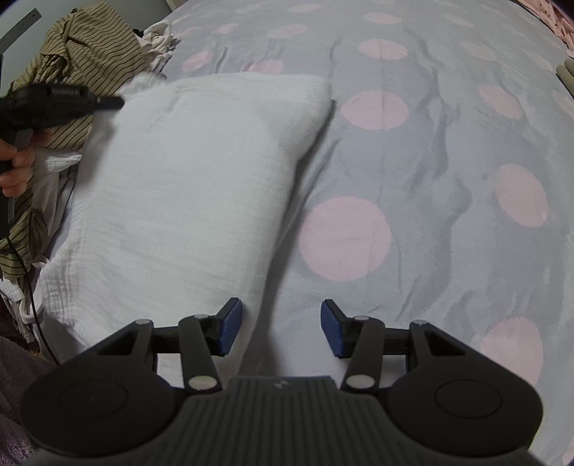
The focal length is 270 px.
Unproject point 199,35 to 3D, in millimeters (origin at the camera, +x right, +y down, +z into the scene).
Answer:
(-197, -483, 463)

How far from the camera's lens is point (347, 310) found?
0.550 ft

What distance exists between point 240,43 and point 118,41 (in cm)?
22.3

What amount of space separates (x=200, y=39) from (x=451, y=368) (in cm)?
65.7

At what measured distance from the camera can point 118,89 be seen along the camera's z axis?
0.311 m

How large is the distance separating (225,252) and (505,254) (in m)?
0.204

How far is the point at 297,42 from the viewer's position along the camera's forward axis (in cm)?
32.5

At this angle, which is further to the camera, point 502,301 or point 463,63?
point 463,63

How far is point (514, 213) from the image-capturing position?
15.7cm

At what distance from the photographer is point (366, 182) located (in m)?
0.199

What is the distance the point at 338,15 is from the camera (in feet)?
1.180

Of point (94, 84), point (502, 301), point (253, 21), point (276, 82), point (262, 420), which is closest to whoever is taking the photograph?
point (262, 420)

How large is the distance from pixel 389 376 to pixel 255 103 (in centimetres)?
23.6

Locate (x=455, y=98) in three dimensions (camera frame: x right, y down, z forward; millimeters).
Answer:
(183, -155, 214)

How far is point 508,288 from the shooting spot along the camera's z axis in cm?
14.1

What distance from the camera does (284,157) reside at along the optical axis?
19.6cm

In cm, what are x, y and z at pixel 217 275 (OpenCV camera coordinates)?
(-4.1, 2.0, 16.4)

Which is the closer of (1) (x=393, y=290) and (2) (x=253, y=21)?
(1) (x=393, y=290)

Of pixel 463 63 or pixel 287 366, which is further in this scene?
pixel 463 63

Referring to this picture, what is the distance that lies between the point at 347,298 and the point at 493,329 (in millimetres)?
110

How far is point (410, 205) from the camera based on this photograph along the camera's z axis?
0.602 feet

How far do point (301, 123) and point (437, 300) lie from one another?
172 mm

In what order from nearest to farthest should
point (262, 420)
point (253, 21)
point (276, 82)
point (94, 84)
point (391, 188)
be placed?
point (262, 420) < point (391, 188) < point (276, 82) < point (94, 84) < point (253, 21)
